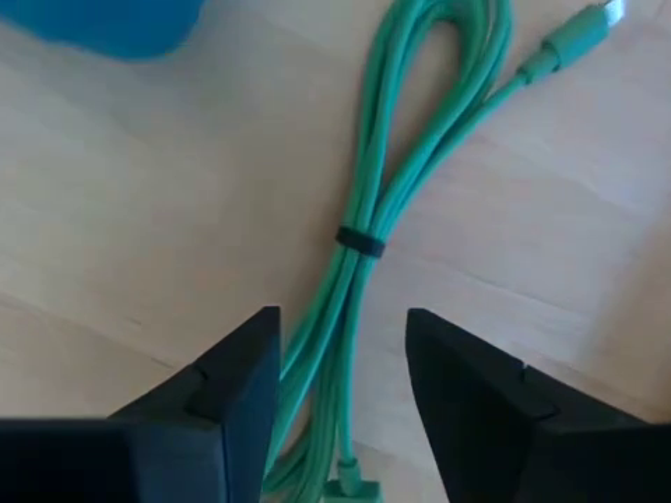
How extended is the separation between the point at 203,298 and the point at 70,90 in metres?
0.06

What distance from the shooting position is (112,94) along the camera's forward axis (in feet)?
0.37

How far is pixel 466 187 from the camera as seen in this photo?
0.13 meters

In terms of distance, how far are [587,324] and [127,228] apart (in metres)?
0.14

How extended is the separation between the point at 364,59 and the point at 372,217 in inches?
1.63

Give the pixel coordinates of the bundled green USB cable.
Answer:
(380, 217)

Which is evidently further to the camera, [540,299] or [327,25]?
[540,299]

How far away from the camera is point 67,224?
0.379 ft

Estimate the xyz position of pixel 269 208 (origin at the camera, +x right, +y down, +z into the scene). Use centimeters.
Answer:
(-1.8, -1.2, 12.2)

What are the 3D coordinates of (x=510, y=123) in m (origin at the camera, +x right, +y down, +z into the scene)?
(0.048, -0.035, 0.128)

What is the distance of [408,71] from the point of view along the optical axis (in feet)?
0.40

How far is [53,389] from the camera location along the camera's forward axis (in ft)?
0.40

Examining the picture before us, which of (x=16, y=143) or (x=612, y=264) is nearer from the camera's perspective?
(x=16, y=143)

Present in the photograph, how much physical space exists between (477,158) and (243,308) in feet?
0.25

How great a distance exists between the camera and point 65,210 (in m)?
0.12

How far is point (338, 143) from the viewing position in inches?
4.81

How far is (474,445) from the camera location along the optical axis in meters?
0.08
